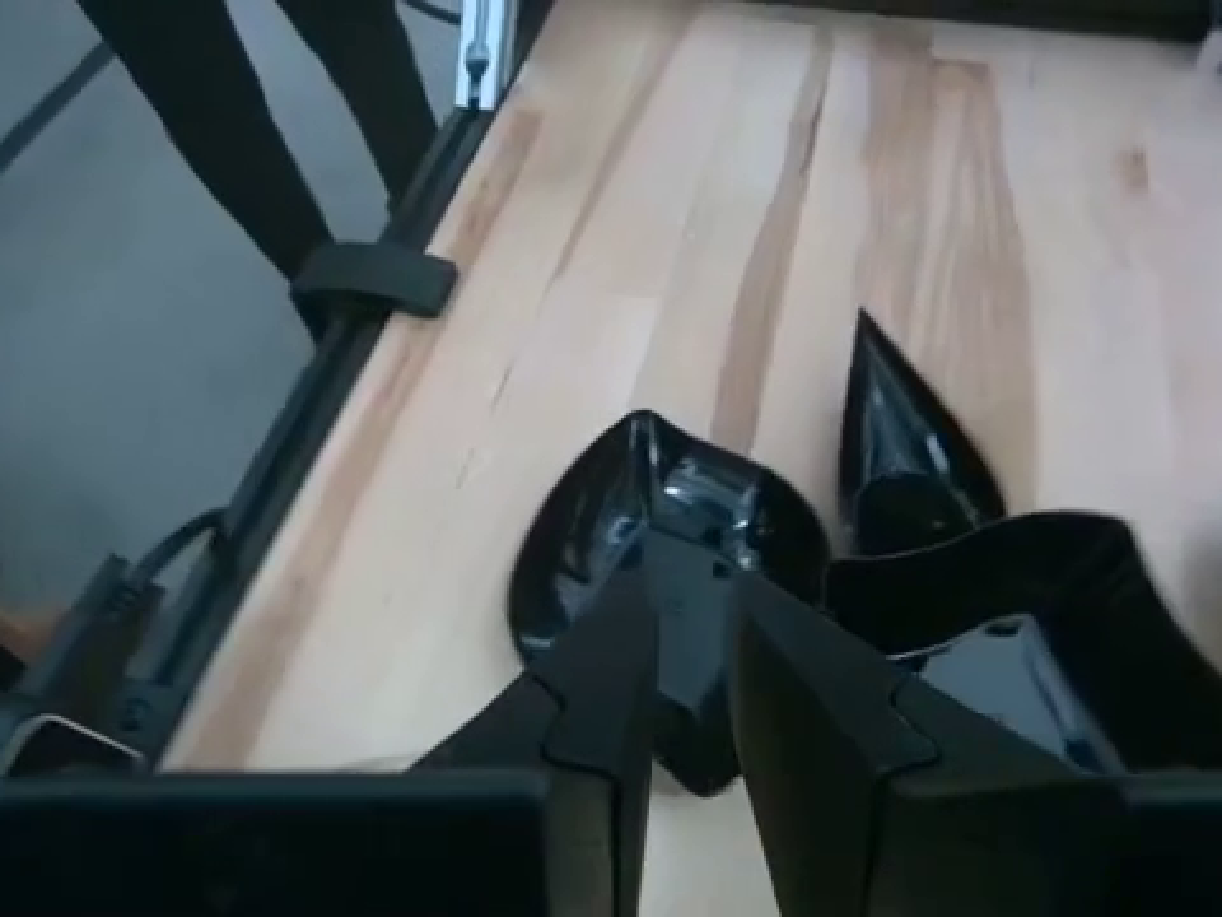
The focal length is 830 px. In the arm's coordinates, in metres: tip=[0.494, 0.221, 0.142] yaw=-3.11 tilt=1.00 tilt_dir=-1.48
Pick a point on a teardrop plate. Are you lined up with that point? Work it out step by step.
Teardrop plate: at (663, 541)
Where the gripper would land if lowered straight down: (698, 833)
Error right in the picture: about -0.006 m
Error up in the picture: about 0.072 m
Picture right, in the arm's axes = (cos(yaw), sin(yaw)) = (cos(-3.11), sin(-3.11)) = (-1.000, -0.032)
Picture up, in the arm's axes = (-sin(yaw), cos(yaw)) = (0.032, -1.000)
Move = error right * picture right + error up * picture up = -0.006 * (-1.000, -0.032) + 0.072 * (0.032, -1.000) = (0.008, -0.072) m
Goal = tip + move = (0.494, 0.221) + (0.008, -0.072) = (0.502, 0.149) m
Length of the move = sqrt(0.008^2 + (-0.072)^2) = 0.072 m
Lined up (within 0.02 m)? 0.072 >= 0.02, so no
